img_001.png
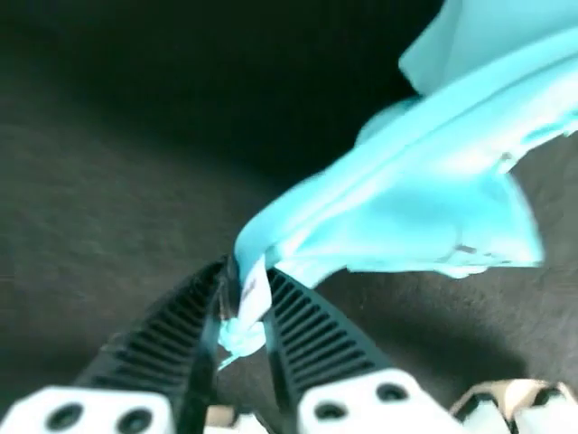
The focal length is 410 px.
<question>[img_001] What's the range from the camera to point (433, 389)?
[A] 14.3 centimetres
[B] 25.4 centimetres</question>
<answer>B</answer>
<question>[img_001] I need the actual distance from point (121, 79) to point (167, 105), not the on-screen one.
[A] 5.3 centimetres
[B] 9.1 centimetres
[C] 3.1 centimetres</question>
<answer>C</answer>
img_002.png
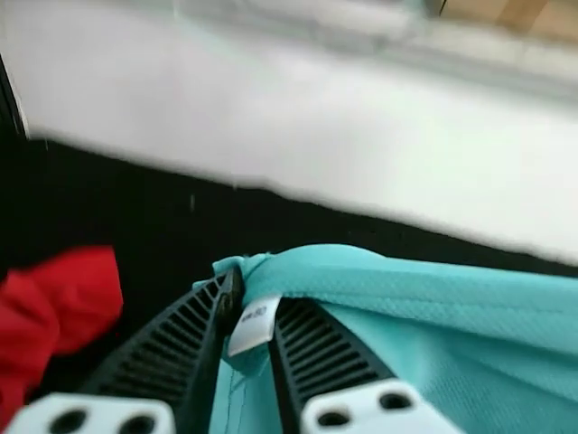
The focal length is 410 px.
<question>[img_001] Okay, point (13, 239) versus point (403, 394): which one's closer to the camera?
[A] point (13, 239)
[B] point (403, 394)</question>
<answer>B</answer>
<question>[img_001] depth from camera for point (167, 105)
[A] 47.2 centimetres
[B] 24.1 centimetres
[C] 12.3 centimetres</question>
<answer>B</answer>
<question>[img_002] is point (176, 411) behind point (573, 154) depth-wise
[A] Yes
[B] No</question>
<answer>B</answer>
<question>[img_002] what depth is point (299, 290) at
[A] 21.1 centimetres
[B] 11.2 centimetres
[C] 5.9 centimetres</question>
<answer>B</answer>
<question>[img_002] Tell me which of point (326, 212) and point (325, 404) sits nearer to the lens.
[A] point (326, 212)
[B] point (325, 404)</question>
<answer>B</answer>
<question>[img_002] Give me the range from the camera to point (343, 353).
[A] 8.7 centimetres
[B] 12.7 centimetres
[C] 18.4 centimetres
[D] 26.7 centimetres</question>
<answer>A</answer>
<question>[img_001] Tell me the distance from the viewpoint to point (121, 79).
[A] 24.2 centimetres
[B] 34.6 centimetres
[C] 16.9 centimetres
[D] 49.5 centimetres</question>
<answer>A</answer>
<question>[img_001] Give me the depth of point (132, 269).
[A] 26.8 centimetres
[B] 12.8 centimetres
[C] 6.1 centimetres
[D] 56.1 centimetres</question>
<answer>A</answer>
